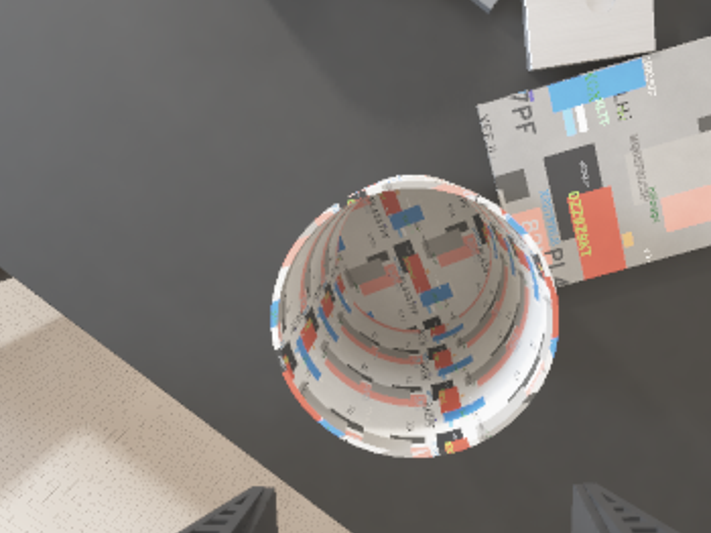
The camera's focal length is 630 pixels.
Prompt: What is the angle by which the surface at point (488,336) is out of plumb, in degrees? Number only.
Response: 2

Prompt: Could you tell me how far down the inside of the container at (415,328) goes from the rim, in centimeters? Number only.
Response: 18.5

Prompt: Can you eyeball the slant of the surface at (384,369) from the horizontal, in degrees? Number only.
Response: 88

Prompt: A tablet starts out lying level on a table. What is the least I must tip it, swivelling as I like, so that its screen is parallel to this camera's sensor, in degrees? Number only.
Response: 12

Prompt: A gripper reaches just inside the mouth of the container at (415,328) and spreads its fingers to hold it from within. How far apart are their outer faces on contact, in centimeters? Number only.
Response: 12.9

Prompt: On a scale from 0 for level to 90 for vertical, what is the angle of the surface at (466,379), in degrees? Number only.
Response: 88

